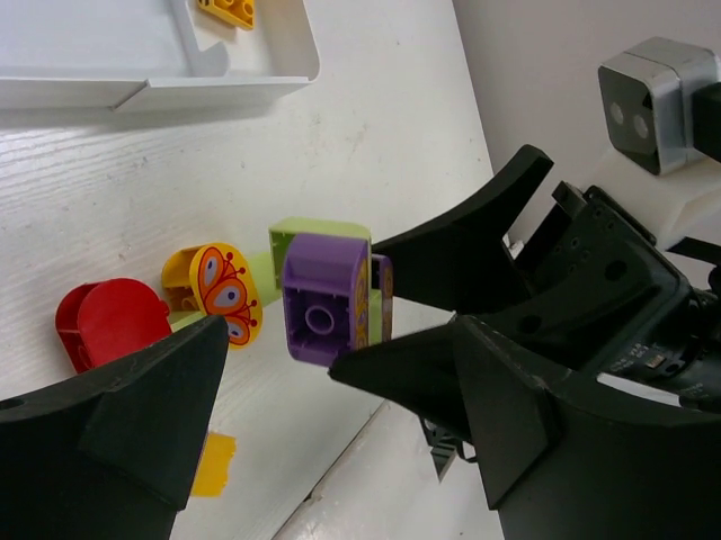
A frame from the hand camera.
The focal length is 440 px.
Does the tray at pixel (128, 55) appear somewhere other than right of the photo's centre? yes
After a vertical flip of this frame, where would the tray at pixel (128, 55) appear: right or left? left
